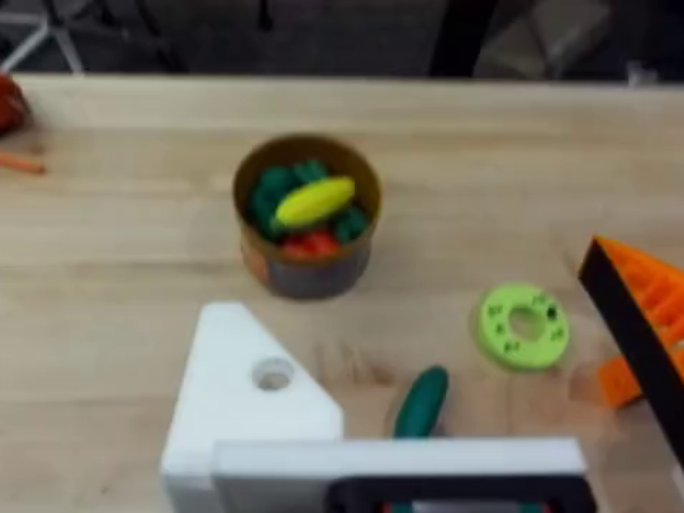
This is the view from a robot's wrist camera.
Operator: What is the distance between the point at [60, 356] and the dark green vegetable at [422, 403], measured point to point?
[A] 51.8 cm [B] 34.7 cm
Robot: [B] 34.7 cm
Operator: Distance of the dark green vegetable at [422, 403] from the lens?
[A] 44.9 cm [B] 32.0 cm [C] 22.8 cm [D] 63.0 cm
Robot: [A] 44.9 cm
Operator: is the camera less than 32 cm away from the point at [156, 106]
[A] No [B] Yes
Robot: [A] No
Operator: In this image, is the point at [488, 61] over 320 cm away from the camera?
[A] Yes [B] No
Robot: [B] No
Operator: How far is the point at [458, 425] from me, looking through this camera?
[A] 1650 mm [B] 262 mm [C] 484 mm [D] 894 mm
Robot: [C] 484 mm
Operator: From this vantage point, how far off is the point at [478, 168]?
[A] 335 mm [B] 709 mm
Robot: [B] 709 mm
